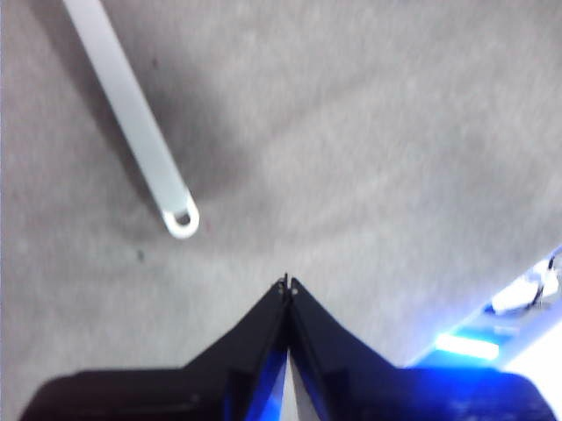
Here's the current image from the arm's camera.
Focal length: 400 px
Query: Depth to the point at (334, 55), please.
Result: I'd say 27.9 cm.
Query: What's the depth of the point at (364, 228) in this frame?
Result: I'd say 26.8 cm.
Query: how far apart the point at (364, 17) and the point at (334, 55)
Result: Just about 3.9 cm.
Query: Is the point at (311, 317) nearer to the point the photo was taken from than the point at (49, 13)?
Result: yes
